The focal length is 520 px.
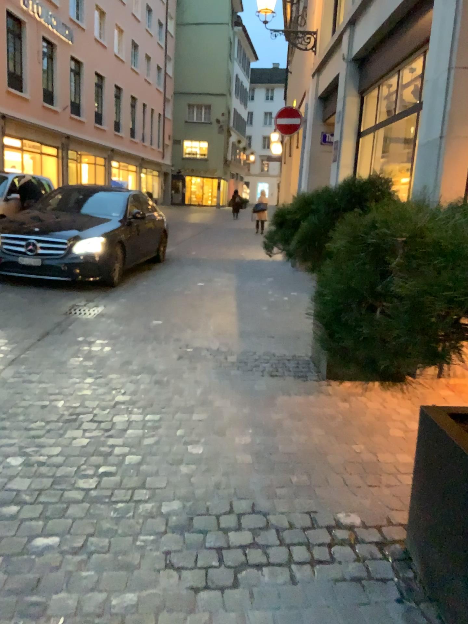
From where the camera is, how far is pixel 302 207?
3.87 m

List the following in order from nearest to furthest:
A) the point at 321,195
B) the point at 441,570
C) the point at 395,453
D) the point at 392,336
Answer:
the point at 392,336 → the point at 441,570 → the point at 395,453 → the point at 321,195

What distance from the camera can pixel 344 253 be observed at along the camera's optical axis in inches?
56.7

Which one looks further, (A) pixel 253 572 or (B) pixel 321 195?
(B) pixel 321 195

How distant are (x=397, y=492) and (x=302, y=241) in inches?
75.8

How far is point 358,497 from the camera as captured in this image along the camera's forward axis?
234 centimetres

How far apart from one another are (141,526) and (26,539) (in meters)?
0.43

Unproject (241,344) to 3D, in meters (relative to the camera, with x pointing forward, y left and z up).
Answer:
(4.70, -0.07, -0.35)

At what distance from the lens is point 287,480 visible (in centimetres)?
247

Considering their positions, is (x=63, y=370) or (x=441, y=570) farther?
(x=63, y=370)

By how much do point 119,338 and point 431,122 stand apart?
10.3 feet

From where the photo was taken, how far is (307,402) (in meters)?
3.42

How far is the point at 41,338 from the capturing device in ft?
15.6

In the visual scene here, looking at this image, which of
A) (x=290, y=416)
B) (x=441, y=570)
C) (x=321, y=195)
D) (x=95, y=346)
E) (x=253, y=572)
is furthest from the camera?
(x=95, y=346)

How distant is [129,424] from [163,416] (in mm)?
218

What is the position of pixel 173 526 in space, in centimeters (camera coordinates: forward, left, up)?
(210, 24, -89)

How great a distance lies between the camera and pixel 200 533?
2.06m

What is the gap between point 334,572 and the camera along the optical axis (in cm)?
187

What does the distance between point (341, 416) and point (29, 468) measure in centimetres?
178

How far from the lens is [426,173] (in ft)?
12.4

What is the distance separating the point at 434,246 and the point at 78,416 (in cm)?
250

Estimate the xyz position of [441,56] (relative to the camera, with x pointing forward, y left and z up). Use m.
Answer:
(3.67, -1.46, 1.75)
